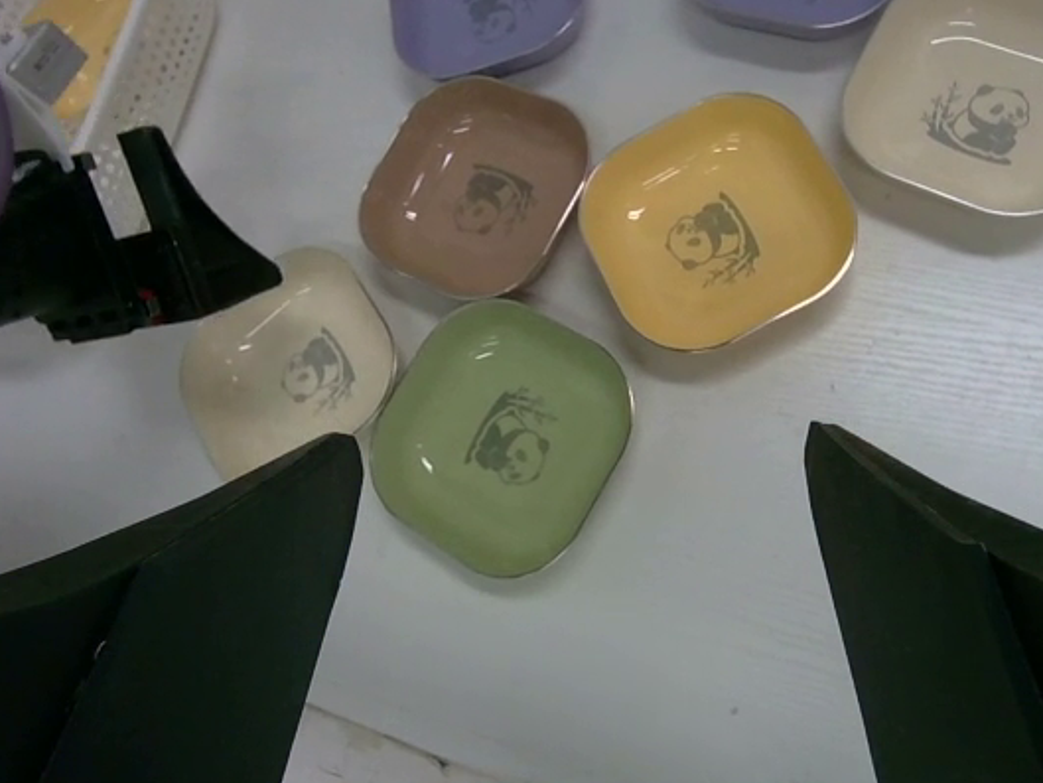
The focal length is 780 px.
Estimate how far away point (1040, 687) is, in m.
0.07
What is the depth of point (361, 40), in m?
0.60
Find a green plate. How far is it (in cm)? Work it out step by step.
Location: (501, 432)
Edge pixels: (438, 545), (563, 326)
Apparent size = √((563 − 438)² + (545 − 326)²) = 252 px
True size ≈ 14.4 cm
Distance from the camera = focal length × true size / apparent size = 780 × 14.4 / 252 = 44.6 cm
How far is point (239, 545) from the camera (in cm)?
10.1
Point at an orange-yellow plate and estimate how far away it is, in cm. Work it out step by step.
Location: (716, 221)
Edge pixels: (606, 277), (828, 166)
Apparent size = √((828 − 606)² + (277 − 166)²) = 248 px
True size ≈ 14.1 cm
Distance from the camera = focal length × true size / apparent size = 780 × 14.1 / 248 = 44.3 cm
